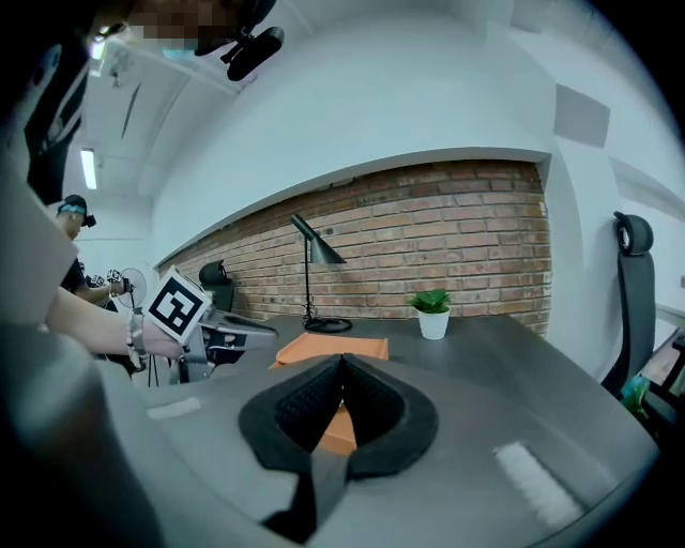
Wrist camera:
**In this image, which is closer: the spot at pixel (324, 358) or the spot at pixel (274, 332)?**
spot at pixel (324, 358)

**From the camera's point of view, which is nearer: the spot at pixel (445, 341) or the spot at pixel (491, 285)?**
spot at pixel (445, 341)

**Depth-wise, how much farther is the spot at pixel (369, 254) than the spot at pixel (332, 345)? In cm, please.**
33.6

